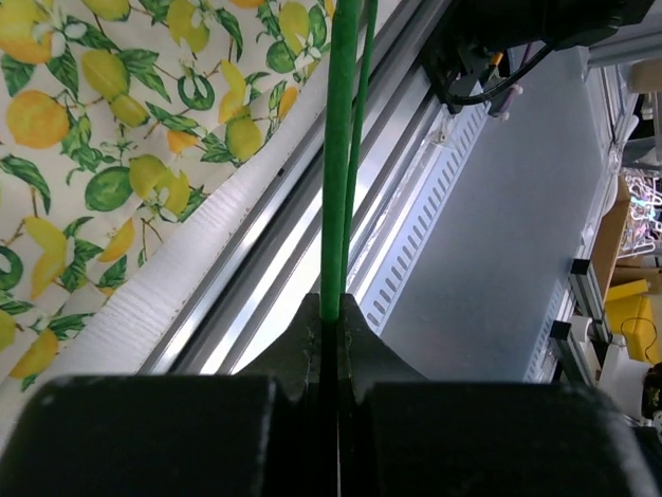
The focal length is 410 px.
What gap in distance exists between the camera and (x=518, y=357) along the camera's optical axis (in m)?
0.562

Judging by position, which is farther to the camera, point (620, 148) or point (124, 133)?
point (620, 148)

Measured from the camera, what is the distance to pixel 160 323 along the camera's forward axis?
0.218 metres

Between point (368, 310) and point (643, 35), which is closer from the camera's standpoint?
point (368, 310)

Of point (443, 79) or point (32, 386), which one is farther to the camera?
point (443, 79)

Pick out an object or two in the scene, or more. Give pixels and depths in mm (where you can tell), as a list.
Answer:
- skirt (120, 155): 190 mm
- hanger (337, 155)

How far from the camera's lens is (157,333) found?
8.58 inches

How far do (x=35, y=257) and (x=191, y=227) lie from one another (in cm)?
7.5

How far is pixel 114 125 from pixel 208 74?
0.054 m

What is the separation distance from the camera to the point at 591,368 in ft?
2.461

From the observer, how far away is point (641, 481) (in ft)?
0.096

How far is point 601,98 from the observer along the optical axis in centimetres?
74.2

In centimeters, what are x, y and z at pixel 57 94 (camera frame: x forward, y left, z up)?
(17.3, 11.6, 6.5)

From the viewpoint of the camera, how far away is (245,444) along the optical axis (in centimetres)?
3.1

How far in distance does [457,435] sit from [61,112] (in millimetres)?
203

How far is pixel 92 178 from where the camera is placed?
18.3 centimetres

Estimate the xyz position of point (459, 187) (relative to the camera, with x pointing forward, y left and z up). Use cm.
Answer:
(41.1, -12.8, 6.1)

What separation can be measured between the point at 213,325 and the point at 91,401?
0.217m
